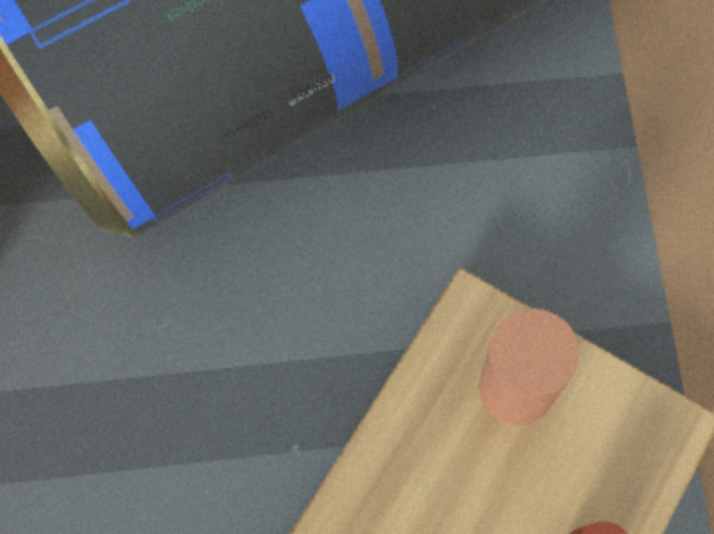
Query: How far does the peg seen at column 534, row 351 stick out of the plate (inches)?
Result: 1
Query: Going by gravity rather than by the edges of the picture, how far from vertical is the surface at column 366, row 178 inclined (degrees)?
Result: 90
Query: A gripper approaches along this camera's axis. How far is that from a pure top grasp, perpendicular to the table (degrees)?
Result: 19
